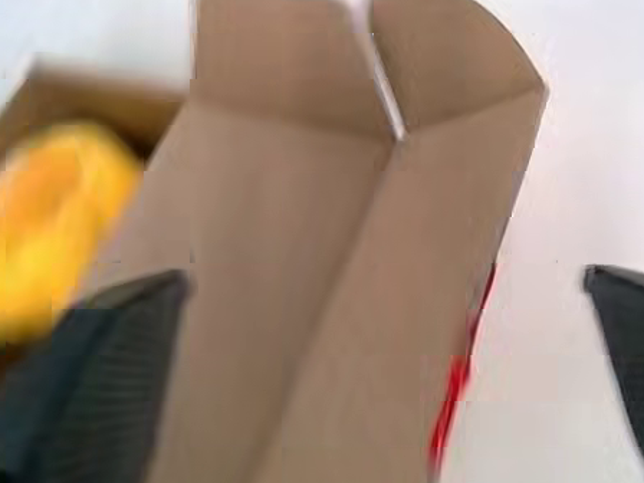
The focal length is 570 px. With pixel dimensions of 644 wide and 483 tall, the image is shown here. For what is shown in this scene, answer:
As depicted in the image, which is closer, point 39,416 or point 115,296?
point 39,416

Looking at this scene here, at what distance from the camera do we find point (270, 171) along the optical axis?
0.21m

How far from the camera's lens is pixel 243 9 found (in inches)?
7.82

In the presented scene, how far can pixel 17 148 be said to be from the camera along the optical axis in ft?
0.84

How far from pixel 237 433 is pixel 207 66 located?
0.454 feet

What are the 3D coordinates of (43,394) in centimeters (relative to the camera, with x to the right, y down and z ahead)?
(-3.0, 1.6, 6.3)

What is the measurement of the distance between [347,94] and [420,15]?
1.62 inches

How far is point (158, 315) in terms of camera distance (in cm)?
9.1

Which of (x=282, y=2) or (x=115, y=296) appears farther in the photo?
(x=282, y=2)

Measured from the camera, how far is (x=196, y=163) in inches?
8.58

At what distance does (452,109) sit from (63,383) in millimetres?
150

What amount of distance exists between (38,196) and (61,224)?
1.8 centimetres

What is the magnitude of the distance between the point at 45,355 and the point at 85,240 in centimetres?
16.5

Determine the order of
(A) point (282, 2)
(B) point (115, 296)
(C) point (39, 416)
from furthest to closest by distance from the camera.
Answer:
1. (A) point (282, 2)
2. (B) point (115, 296)
3. (C) point (39, 416)

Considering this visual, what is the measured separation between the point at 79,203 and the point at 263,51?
3.67 inches

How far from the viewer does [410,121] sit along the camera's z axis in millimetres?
196

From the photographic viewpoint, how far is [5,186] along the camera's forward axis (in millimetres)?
227

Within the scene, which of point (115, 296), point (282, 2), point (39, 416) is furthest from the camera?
point (282, 2)

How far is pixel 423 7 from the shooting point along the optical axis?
168 mm

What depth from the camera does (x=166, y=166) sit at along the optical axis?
21.9cm

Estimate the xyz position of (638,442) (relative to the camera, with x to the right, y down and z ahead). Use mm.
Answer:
(47, 30, 81)

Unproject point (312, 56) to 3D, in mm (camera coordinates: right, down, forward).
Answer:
(-3, -65, 198)
